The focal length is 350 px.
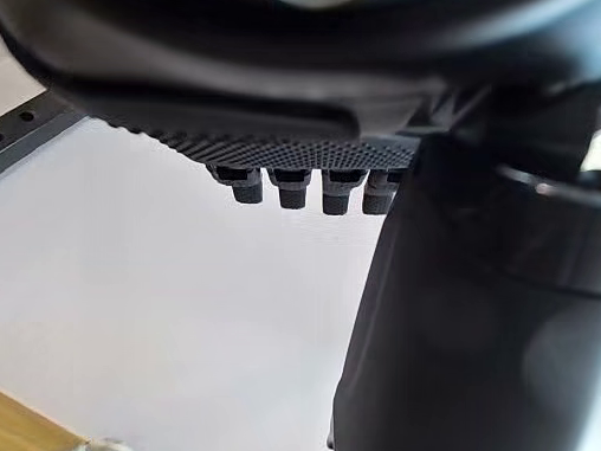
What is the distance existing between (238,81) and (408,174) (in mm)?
32

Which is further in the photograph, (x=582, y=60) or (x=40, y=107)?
(x=40, y=107)

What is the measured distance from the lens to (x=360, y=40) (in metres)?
0.044

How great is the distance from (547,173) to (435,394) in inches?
1.44

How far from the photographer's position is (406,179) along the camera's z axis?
62mm

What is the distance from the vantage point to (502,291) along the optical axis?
0.049m

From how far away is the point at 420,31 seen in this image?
0.043 m

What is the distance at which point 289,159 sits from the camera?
0.081 m

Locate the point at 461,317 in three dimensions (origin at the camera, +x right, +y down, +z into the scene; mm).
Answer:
(24, 14, 51)

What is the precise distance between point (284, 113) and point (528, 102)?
0.111ft

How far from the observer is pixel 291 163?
0.084 m

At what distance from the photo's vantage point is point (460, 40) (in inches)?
1.68

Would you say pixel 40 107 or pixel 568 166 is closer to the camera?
pixel 568 166

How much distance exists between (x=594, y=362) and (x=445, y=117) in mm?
42

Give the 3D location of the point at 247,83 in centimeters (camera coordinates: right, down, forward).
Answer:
(-0.7, -1.9, 4.9)

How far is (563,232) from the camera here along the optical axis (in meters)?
0.046

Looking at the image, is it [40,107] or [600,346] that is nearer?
[600,346]

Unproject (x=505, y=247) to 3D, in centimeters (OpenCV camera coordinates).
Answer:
(2.9, 0.3, 4.8)

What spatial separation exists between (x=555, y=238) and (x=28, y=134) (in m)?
0.356

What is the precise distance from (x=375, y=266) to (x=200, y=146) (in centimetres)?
4.3

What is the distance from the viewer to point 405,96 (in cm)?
4.9
